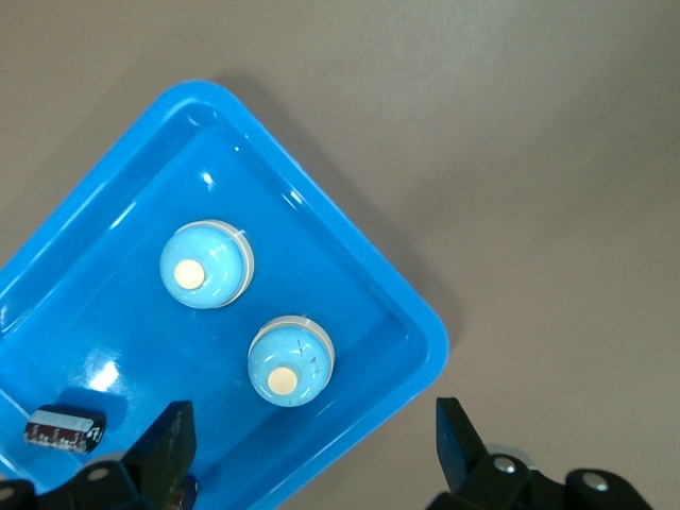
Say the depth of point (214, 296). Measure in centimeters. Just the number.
27.9
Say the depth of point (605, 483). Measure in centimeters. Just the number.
9.3
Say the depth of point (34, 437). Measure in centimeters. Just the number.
30.3
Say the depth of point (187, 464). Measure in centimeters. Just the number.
14.1
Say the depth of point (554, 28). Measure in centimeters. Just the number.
27.1
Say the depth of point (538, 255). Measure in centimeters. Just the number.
29.8
